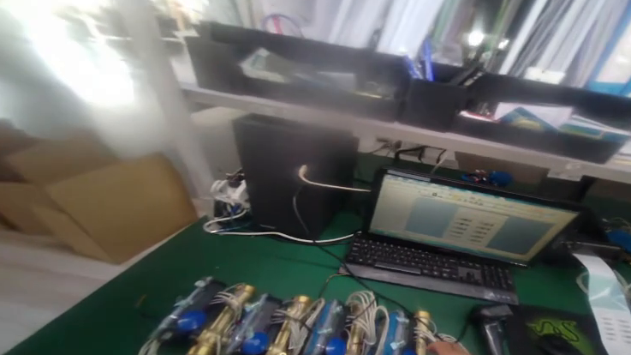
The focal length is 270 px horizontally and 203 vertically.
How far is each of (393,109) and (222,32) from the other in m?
0.295

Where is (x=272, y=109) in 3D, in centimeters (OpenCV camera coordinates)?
(-7.1, -16.3, 54.3)

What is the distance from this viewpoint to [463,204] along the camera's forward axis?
1.738ft

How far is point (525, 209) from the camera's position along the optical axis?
471 mm

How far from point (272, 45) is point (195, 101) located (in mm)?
227

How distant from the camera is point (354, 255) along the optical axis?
2.183 ft

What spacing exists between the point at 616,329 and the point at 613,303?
7.5 cm

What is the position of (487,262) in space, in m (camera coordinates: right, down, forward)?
(0.448, 0.298, 0.615)

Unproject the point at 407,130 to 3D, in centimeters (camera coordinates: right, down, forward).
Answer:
(15.8, -10.7, 45.3)

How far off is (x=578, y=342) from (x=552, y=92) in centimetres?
69.6

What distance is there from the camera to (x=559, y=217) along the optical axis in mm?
450

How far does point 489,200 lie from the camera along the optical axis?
49.6cm

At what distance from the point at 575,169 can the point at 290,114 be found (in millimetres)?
523

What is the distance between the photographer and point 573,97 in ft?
1.188

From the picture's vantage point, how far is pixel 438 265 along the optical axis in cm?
61.9

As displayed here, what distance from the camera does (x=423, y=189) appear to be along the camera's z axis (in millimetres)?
544

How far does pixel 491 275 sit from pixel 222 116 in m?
0.790

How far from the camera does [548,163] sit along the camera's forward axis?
0.393 meters
